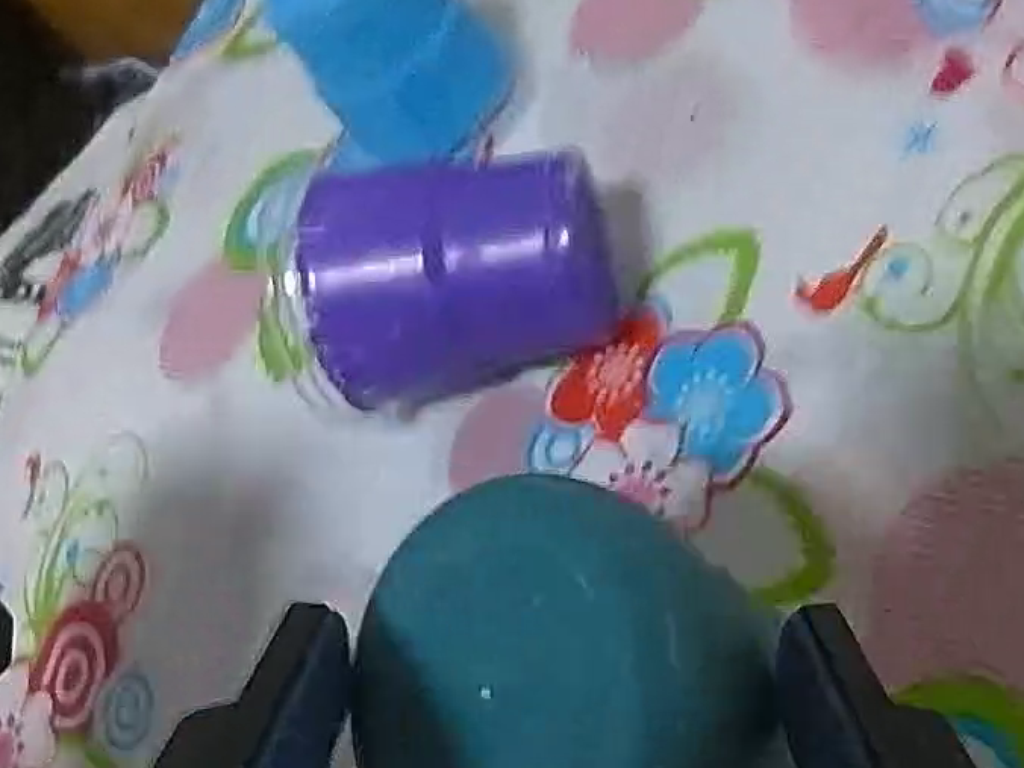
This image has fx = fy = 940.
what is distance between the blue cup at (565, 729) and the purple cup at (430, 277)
0.149 m

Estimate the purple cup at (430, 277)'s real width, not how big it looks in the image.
0.080 m

